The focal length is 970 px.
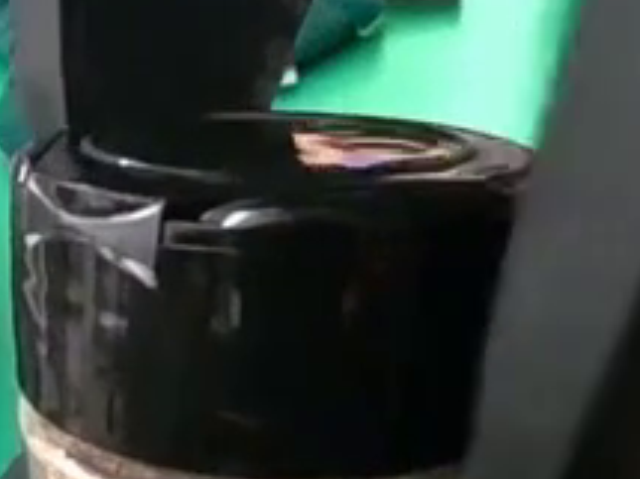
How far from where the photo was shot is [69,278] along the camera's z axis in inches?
2.64

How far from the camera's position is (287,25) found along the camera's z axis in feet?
0.391

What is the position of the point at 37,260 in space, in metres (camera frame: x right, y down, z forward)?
(-0.021, 0.001, 0.069)

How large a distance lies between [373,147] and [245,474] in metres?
0.030

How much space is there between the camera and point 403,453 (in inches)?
2.70

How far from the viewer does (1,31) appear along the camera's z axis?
54.5cm

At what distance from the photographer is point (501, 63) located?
508 mm

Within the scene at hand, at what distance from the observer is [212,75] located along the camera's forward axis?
0.112 m

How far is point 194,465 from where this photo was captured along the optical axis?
0.066 m

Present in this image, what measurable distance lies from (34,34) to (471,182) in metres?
0.053

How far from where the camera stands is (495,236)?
0.227 ft

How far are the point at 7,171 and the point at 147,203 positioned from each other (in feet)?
1.435

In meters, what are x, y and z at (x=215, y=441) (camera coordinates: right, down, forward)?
(-0.007, 0.014, 0.066)

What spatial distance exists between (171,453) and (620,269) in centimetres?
3.2

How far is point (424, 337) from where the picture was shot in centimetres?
6.7

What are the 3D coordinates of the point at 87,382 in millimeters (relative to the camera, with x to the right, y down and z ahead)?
(-17, 10, 68)
